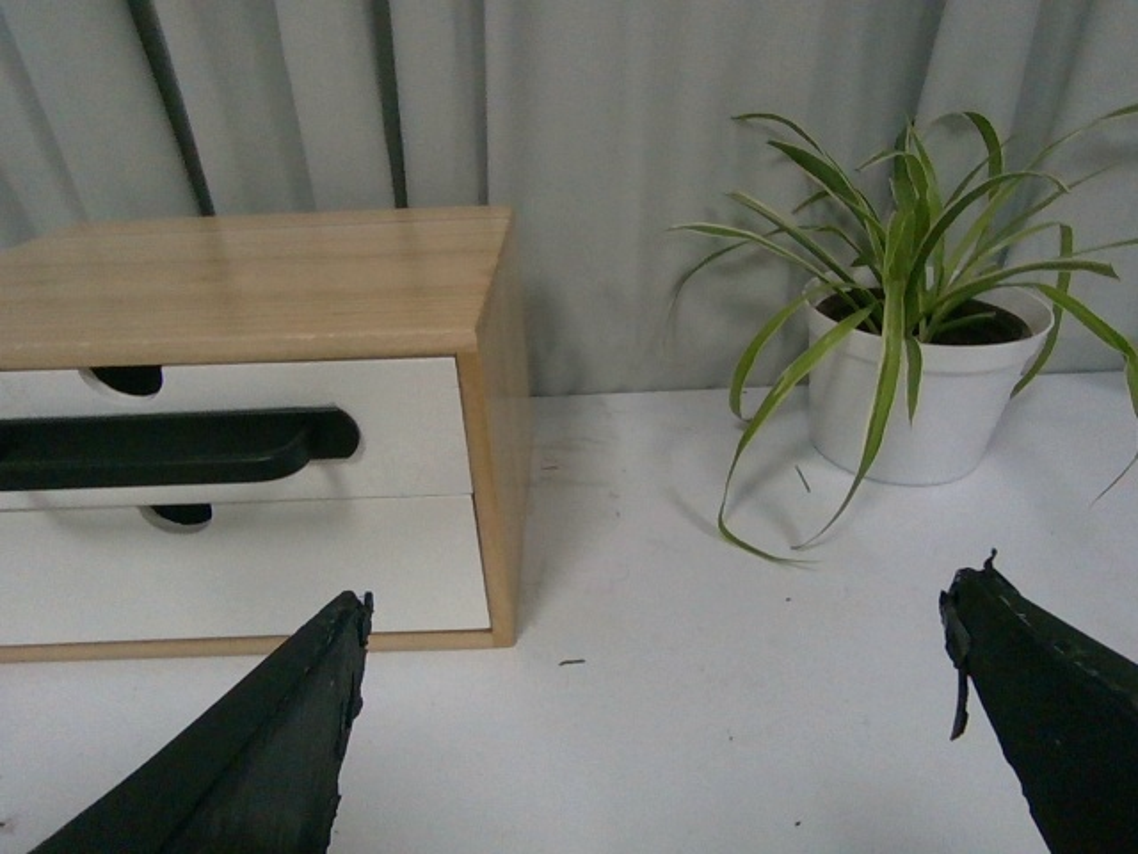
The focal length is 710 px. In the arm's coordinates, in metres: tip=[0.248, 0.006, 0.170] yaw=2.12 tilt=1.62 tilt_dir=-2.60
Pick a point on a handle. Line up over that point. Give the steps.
Handle: at (180, 447)
Spot straight below the gripper: below the picture
Gap right in the picture ≈ -0.190 m
Gap up in the picture ≈ 0.208 m
Picture right, in the arm's axes = (cos(yaw), sin(yaw)) = (cos(2.12), sin(2.12)) = (-0.522, 0.853)
Picture up, in the arm's axes = (-sin(yaw), cos(yaw)) = (-0.853, -0.522)
Move = gap right · picture right + gap up · picture up = -0.190 · (-0.522, 0.853) + 0.208 · (-0.853, -0.522) = (-0.078, -0.271) m
Goal = tip + move = (0.248, 0.006) + (-0.078, -0.271) = (0.170, -0.265) m
Distance to move = √((-0.078)² + (-0.271)²) = 0.282 m
Lined up before the move (within 0.02 m)? 0.282 ≥ 0.02, so no
